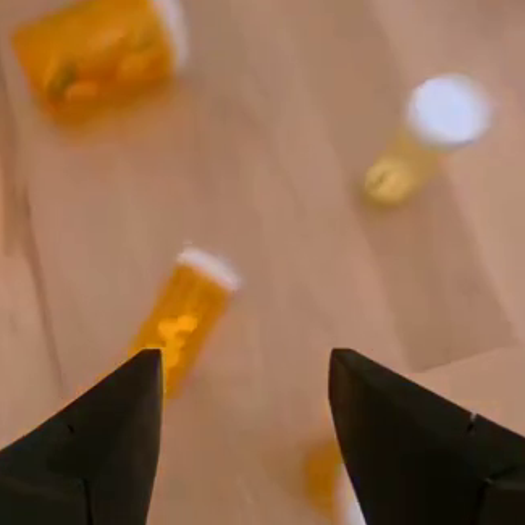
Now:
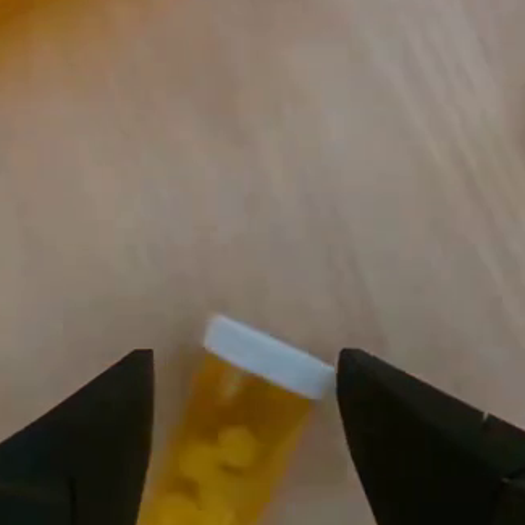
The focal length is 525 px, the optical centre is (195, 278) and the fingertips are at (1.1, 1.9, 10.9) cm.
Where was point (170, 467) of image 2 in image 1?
[152, 328]
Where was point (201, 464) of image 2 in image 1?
[166, 332]
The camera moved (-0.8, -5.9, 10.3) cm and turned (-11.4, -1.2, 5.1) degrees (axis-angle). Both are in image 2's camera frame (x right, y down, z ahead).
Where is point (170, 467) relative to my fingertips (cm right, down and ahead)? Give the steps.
Match in image 1: (152, 328)
Lens distortion: small
Corrected for the turn = (152, 328) rotated by (11.4, 1.2, -5.1) degrees = (163, 226)
Parallax in y = 226 − 467 = -241 px
Pixels from centre = 226 − 278 = -52 px
Depth = (focal length × move down − pixels from centre × move ahead) / parallax = (525 × (-5.9) − (-52) × 10.3) / (-241) = (-3097.5 − (-535.6)) / (-241) = -2561.9 / (-241) = 10.6 cm
Right of the camera = (x − centre x) × depth / focal length = (170 − 195) × 10.6 / 525 = -0.5 cm
Down from the camera = (y − centre y) × depth / focal length = (467 − 278) × 10.6 / 525 = 3.8 cm
Offset = (right, down, depth) − fingertips = (-0.5, 3.8, 10.6) − (1.1, 1.9, 10.9) = (-1.6, 1.9, -0.3) cm
Between the fingers? maybe
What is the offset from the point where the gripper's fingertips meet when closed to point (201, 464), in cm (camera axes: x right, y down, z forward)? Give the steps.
Match in image 1: (166, 332)
Lens distortion: small
Corrected for the turn = (166, 332) rotated by (11.4, 1.2, -5.1) degrees = (177, 229)
Parallax in y = 229 − 464 = -235 px
Pixels from centre = 229 − 278 = -49 px
Depth = (focal length × move down − pixels from centre × move ahead) / parallax = (525 × (-5.9) − (-49) × 10.3) / (-235) = (-3097.5 − (-504.7)) / (-235) = -2592.8 / (-235) = 11.0 cm
Right of the camera = (x − centre x) × depth / focal length = (201 − 195) × 11.0 / 525 = 0.1 cm
Down from the camera = (y − centre y) × depth / focal length = (464 − 278) × 11.0 / 525 = 3.9 cm
Offset = (right, down, depth) − fingertips = (0.1, 3.9, 11.0) − (1.1, 1.9, 10.9) = (-1.0, 2.0, 0.1) cm
Between the fingers? no
